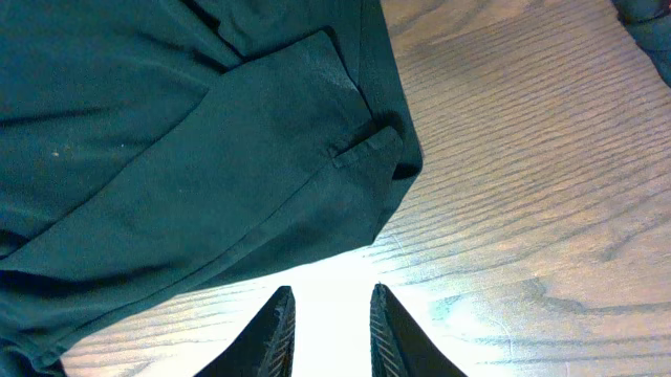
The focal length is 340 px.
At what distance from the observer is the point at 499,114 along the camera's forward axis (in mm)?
234

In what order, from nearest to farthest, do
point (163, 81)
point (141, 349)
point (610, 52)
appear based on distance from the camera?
point (610, 52) < point (163, 81) < point (141, 349)

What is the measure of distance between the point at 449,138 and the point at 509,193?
57 millimetres

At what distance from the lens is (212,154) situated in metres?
0.267

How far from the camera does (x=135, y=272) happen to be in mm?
289

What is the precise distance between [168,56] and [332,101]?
0.436ft

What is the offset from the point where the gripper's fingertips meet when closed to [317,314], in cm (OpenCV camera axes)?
(-1.2, 6.7, 17.7)

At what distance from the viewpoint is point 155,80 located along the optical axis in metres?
0.265

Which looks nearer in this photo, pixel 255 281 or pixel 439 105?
pixel 439 105

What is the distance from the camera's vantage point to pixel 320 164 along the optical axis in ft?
0.842

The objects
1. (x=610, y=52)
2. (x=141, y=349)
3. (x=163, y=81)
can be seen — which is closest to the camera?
(x=610, y=52)

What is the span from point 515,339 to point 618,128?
16.4 centimetres

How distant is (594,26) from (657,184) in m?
0.112

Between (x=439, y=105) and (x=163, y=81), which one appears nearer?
(x=439, y=105)

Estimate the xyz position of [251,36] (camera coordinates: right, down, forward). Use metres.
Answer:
(-0.060, -0.111, 0.250)

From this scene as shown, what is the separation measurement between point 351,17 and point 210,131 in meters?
0.136

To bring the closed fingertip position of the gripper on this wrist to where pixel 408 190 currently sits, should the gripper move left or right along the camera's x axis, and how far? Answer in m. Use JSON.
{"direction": "right", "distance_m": 0.056}

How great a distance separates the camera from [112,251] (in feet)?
0.954

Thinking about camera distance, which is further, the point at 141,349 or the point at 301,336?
the point at 141,349

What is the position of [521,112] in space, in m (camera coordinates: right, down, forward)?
(0.130, -0.051, 0.231)

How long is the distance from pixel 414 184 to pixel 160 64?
0.215 meters

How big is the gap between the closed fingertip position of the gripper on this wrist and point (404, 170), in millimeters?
169

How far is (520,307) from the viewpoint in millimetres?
246

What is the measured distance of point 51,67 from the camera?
268 mm

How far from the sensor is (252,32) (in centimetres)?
24.9

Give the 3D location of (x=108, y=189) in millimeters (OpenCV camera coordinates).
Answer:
(-189, 2, 285)

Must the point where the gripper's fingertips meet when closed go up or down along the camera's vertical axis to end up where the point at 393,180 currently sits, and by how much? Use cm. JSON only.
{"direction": "up", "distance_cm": 3.9}
